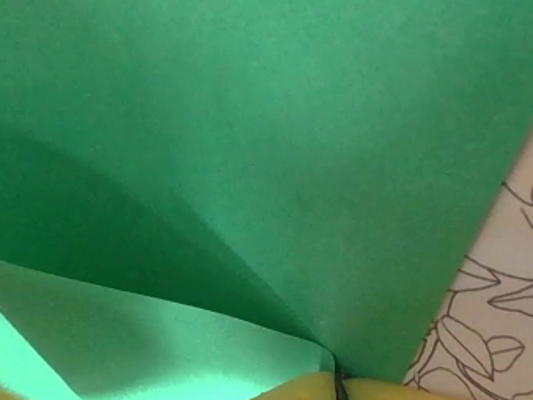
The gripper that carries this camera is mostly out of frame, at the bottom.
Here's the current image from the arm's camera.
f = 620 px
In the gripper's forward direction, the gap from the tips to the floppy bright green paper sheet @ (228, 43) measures 0.7 cm.
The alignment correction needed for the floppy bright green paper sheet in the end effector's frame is 1.5 cm left and 5.3 cm up.
